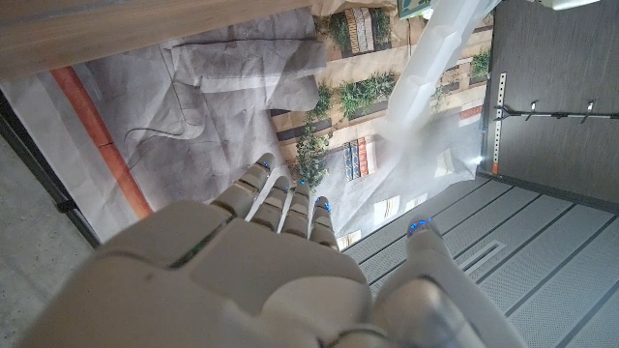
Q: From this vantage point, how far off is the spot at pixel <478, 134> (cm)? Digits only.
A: 111.2
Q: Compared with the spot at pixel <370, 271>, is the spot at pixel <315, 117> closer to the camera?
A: Yes
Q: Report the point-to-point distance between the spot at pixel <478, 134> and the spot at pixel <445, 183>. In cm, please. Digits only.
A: 30.8
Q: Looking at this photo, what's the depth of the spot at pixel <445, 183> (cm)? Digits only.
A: 106.2
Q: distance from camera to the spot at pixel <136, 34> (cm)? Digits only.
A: 44.0
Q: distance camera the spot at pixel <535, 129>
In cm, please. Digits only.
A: 179.4
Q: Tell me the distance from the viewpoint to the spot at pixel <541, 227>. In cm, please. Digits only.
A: 160.6
